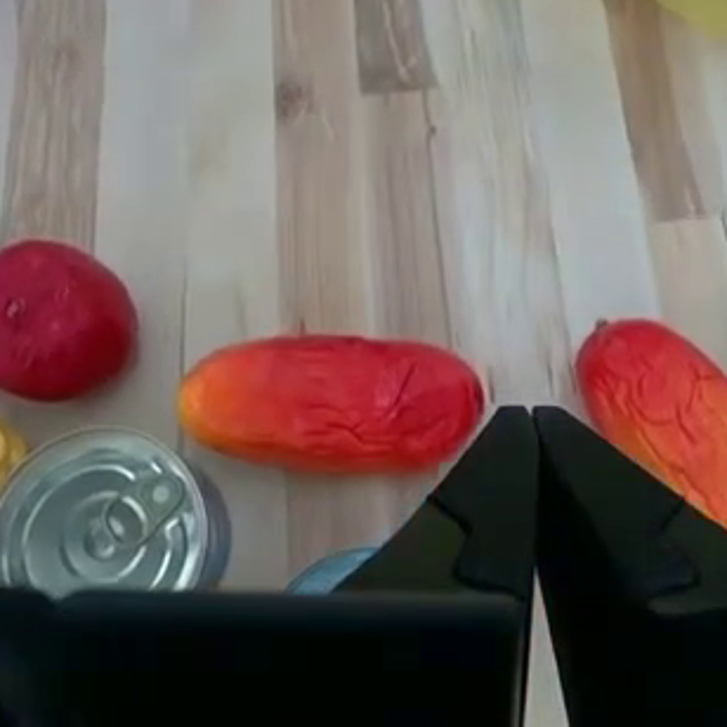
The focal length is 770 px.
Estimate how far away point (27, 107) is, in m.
0.39
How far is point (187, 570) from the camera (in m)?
0.28
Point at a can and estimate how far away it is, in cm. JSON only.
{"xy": [109, 518], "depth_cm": 29.1}
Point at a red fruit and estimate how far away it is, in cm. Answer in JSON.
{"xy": [46, 310], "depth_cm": 30.1}
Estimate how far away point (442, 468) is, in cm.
33.3
